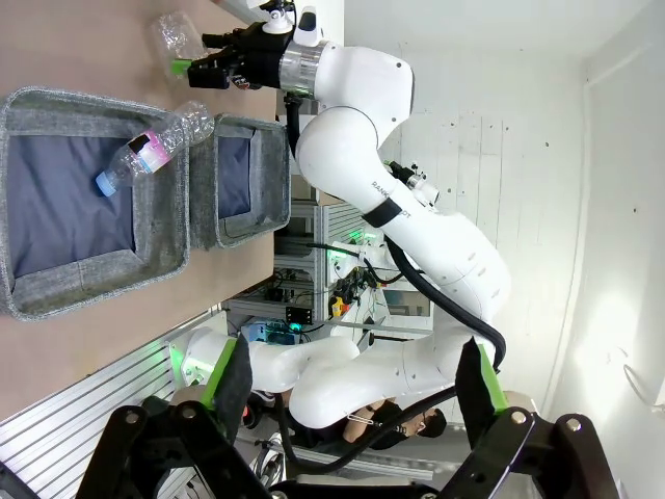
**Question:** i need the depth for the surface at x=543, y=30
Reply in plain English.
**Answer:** The surface at x=543, y=30 sits about 2.19 m away.

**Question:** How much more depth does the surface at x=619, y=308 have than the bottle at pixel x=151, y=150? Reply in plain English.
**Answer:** Just about 1.65 m.

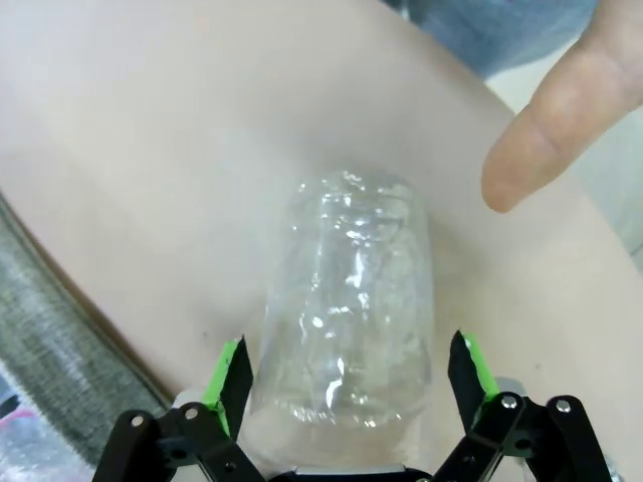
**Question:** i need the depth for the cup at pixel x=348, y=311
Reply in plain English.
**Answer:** The cup at pixel x=348, y=311 sits about 0.15 m away.

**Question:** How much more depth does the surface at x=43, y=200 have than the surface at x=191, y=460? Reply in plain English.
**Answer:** Just about 0.10 m.

